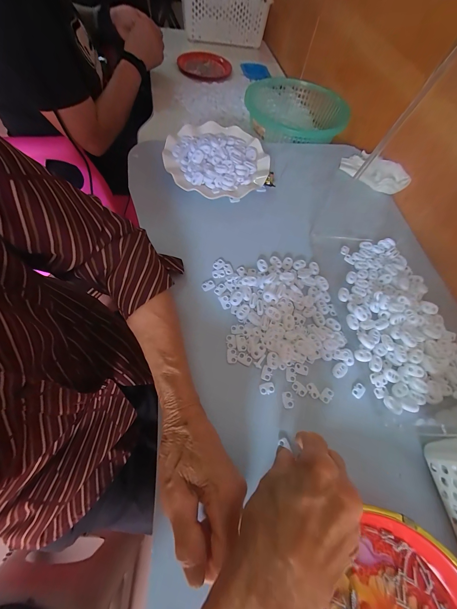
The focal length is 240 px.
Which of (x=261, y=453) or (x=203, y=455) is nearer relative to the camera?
(x=203, y=455)

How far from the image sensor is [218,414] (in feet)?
0.853

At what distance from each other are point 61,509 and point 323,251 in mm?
516

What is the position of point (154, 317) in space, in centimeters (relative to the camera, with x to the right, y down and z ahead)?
(-8.1, 1.4, 26.5)

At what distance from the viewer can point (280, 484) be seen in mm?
172

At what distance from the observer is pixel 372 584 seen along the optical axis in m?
0.216

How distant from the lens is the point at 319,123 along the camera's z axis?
0.648 meters

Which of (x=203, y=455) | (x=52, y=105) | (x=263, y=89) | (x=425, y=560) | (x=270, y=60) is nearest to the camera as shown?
(x=203, y=455)

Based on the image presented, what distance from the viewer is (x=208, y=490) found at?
7.31 inches

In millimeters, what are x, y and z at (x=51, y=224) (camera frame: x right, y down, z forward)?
(-159, -72, 217)

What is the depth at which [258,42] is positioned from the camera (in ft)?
3.035

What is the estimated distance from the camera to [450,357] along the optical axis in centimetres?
31.2

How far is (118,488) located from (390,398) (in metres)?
0.385

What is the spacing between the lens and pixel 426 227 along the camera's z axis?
1.239 feet

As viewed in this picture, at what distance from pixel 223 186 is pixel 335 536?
433 mm

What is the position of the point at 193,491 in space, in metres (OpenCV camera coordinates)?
(-0.028, 0.145, 0.187)

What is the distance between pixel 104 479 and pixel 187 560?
0.239 meters

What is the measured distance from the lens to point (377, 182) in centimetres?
47.1

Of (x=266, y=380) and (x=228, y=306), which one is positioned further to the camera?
(x=228, y=306)

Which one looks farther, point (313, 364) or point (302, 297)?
point (302, 297)

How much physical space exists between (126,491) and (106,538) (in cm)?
52.2

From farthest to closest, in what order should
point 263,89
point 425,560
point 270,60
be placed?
point 270,60 → point 263,89 → point 425,560

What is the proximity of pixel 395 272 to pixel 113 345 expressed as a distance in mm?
456
